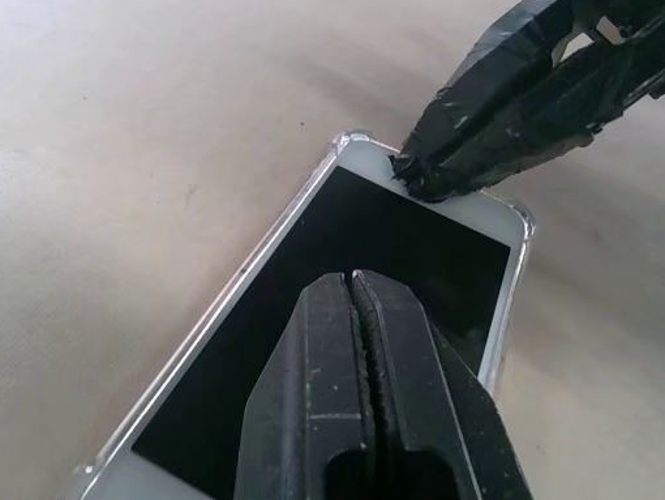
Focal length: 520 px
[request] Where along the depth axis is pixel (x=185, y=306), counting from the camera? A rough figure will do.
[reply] 11 cm
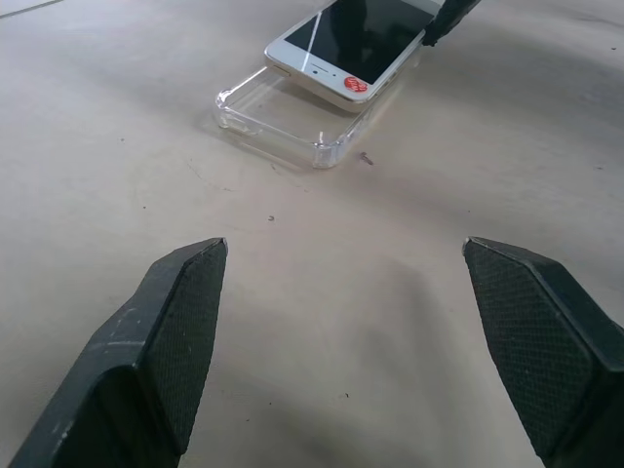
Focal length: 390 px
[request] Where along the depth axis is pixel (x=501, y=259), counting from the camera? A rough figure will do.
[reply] 8 cm
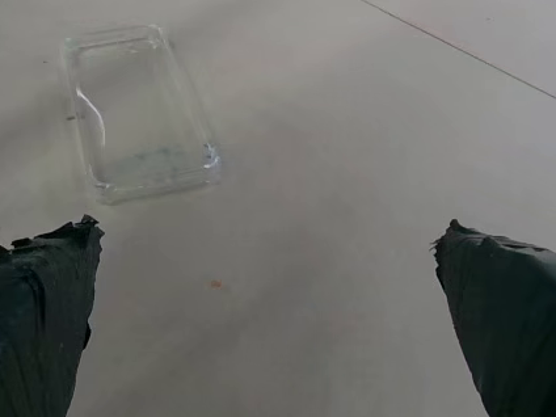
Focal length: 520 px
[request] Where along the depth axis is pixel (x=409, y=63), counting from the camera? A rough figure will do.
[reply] 30 cm
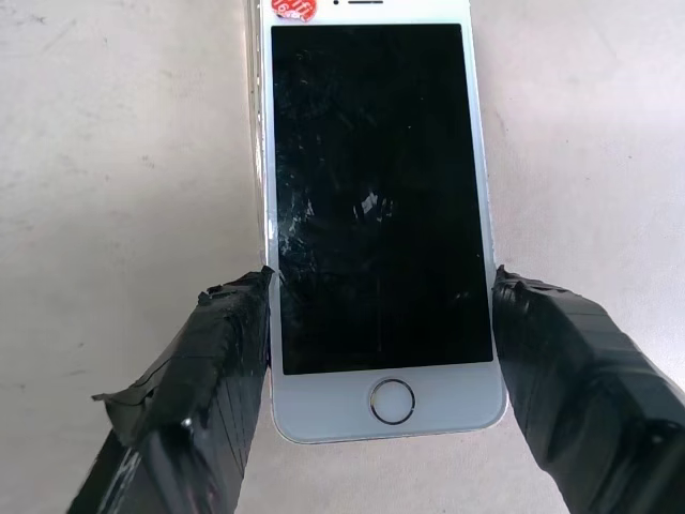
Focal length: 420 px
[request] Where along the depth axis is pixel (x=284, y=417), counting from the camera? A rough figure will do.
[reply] 9 cm
